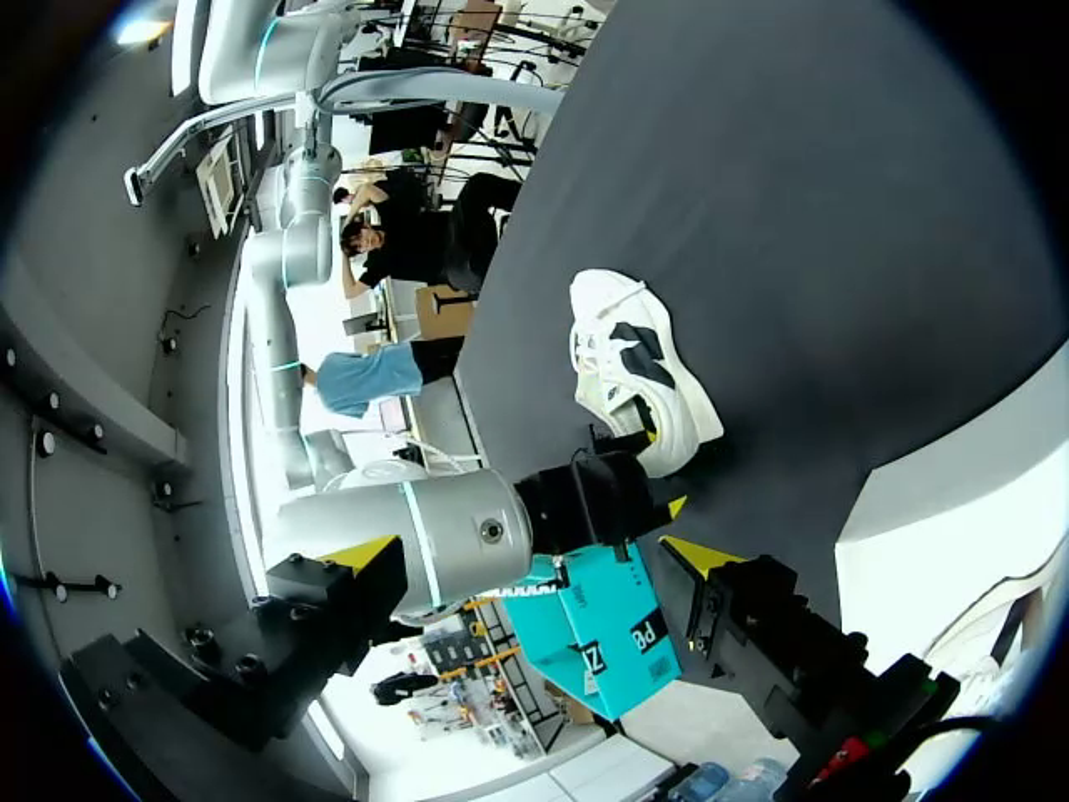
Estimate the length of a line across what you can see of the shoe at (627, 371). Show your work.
Real size ≈ 13.0 cm
Edge pixels: (576, 397), (674, 349)
Size in pixels = √((674 - 576)² + (397 - 349)²) = 109 px
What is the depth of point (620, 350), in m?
0.381
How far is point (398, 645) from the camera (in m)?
2.555
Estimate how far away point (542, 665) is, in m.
0.698
